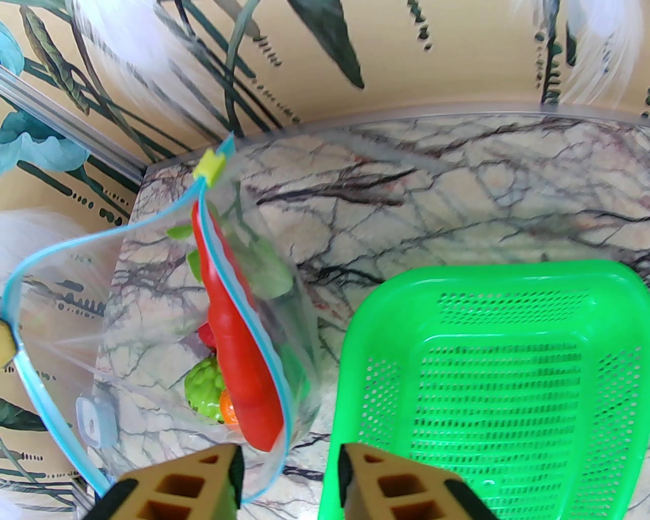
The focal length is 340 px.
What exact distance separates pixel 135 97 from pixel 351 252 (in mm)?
428

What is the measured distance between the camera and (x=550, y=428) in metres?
0.21

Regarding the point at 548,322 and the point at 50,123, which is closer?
the point at 548,322

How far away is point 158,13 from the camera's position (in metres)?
0.30

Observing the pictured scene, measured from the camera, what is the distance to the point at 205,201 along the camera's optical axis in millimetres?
135

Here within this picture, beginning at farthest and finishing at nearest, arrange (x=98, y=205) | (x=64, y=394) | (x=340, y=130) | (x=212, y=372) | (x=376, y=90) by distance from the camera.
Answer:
1. (x=98, y=205)
2. (x=64, y=394)
3. (x=340, y=130)
4. (x=376, y=90)
5. (x=212, y=372)

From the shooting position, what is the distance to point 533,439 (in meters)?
0.21

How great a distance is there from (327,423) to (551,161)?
38.4cm

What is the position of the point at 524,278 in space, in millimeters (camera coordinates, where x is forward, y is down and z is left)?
(193, 11, -159)

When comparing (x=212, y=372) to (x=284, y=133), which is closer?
(x=212, y=372)

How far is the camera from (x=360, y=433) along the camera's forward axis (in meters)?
0.23

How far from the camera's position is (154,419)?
43.1 cm

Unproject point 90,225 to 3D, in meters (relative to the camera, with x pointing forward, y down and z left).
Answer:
(0.609, -0.078, 0.419)

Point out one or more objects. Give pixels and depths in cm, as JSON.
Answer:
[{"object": "yellow slider", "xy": [210, 165], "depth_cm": 13.0}, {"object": "red chili", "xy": [239, 366], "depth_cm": 17.8}]

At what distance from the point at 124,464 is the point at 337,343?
1.384ft

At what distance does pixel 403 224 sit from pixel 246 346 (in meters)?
0.25

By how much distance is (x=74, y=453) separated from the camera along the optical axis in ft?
0.41

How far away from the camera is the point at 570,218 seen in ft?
0.86
